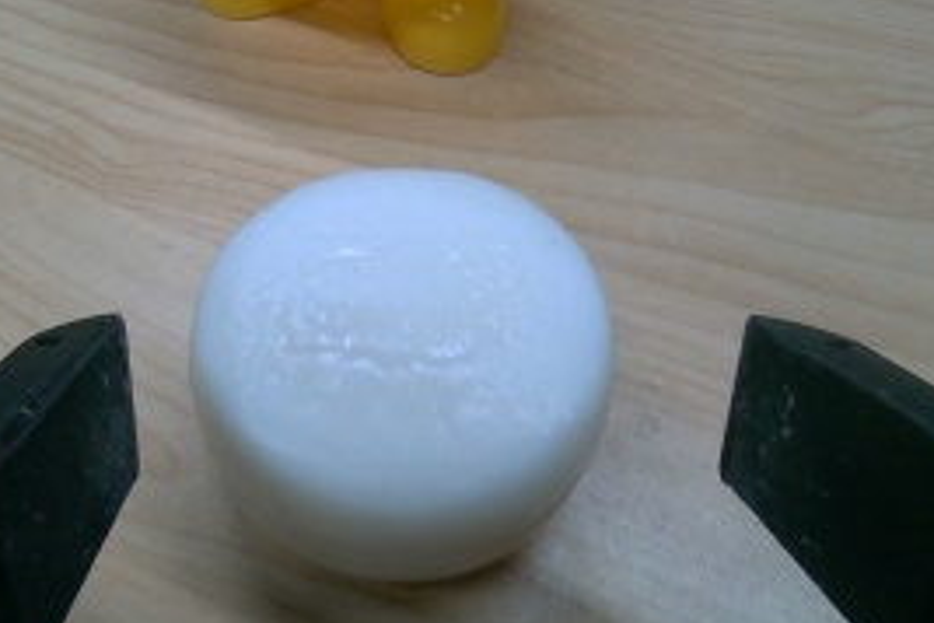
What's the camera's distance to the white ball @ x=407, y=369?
Somewhere near 10.6 centimetres.
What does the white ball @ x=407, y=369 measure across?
I'd say 5.9 centimetres.
